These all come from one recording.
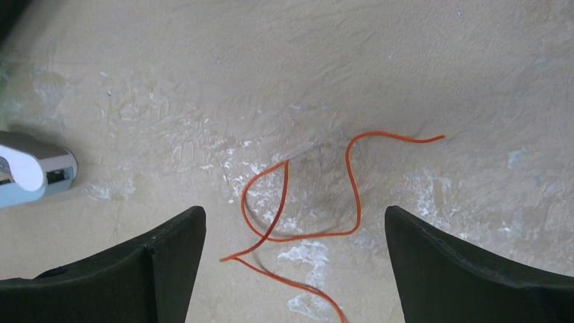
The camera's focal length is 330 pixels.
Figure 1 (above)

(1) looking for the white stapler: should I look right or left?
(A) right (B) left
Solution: B
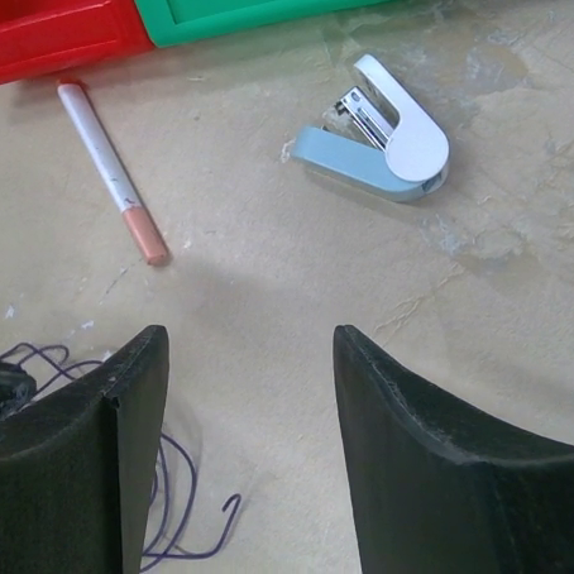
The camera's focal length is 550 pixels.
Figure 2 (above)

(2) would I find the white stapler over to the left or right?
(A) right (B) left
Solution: A
